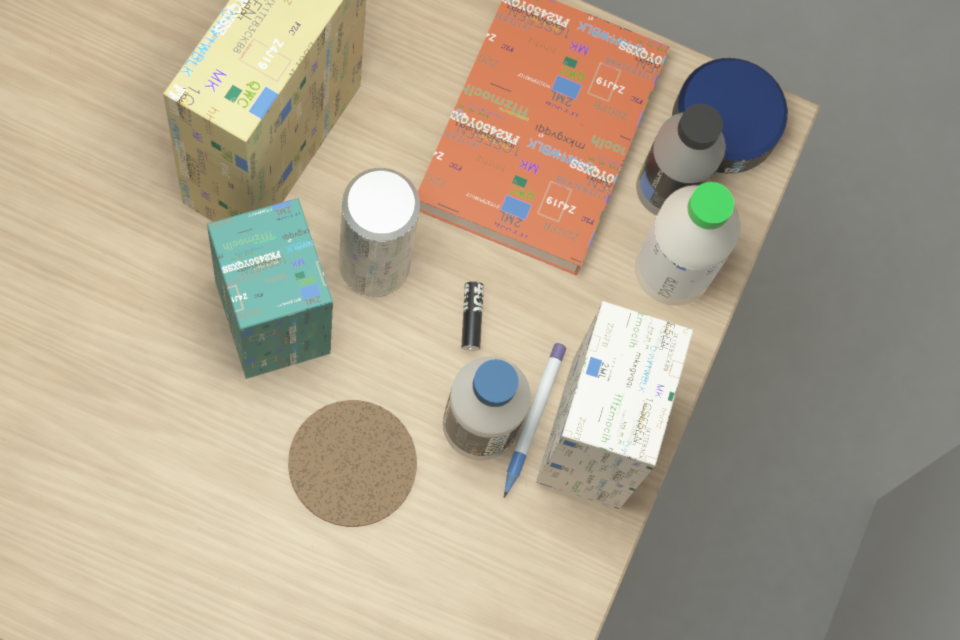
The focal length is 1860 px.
Looking through the camera, the can at x=739, y=108 is about 5 ft away.
The distance from the camera to the battery at x=472, y=316 is 4 ft.
The pen at x=534, y=415 is at a depth of 4 ft.
The bottle at x=681, y=155 lies at roughly 4 ft from the camera.
